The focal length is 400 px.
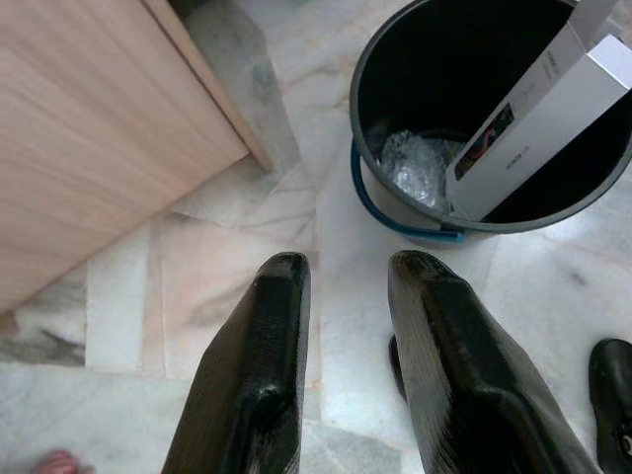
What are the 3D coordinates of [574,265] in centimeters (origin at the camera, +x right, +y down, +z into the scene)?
(40.4, 4.2, 62.7)

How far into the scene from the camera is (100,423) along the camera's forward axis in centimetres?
67.4

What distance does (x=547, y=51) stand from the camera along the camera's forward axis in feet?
1.412

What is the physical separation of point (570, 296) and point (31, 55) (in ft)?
2.393

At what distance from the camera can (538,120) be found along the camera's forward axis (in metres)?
0.439

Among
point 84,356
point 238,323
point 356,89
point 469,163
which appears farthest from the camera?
point 84,356

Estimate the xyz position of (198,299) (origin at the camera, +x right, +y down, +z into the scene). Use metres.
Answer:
(-0.205, 0.106, 0.694)

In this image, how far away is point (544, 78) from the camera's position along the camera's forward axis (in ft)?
1.406

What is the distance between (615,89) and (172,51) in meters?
0.424

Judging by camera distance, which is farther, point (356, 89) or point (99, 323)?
point (99, 323)

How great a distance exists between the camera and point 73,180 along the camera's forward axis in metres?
0.463

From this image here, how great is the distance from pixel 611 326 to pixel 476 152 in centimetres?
34.7

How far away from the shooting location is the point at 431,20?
1.501 ft

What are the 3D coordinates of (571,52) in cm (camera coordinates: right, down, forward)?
(25.4, -18.6, 39.8)

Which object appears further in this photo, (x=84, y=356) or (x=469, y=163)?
(x=84, y=356)

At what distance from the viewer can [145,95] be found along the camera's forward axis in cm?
41.4

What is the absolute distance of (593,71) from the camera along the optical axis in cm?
38.3

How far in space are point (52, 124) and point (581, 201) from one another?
0.509 m

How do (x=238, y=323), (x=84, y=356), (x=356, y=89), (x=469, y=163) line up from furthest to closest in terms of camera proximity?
1. (x=84, y=356)
2. (x=469, y=163)
3. (x=356, y=89)
4. (x=238, y=323)

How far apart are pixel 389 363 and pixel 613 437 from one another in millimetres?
318

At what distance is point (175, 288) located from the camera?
0.703 meters

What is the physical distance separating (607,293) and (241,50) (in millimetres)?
773
